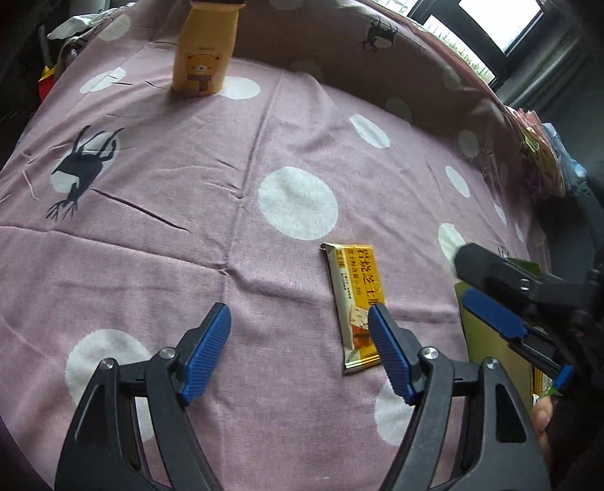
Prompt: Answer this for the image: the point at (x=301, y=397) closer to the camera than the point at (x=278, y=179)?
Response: Yes.

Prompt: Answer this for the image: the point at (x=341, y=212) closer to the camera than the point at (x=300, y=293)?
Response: No.

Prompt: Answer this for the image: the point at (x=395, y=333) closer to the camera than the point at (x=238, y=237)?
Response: Yes.

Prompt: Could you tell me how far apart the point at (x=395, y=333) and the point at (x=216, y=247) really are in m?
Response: 0.115 metres.

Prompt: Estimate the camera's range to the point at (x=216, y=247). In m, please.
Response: 0.142 metres.

